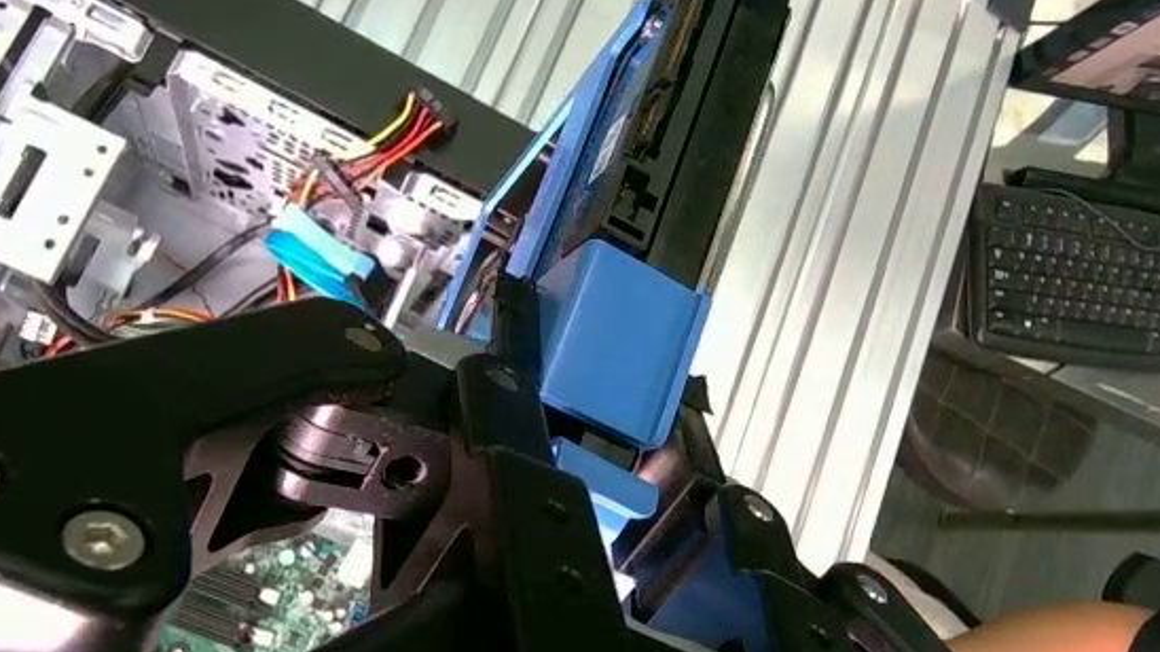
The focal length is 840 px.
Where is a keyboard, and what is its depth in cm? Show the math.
Pixel: (1074, 282)
Edges: (1081, 363), (1100, 205)
Span in pixels = √((1100 − 1081)² + (363 − 205)²) = 159 px
True span ≈ 15.0 cm
Distance from the camera = focal length × true span / span in pixels = 840 × 15.0 / 159 = 79.2 cm
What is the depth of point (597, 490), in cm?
12.9
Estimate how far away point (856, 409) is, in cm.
59.3
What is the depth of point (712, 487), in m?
0.130
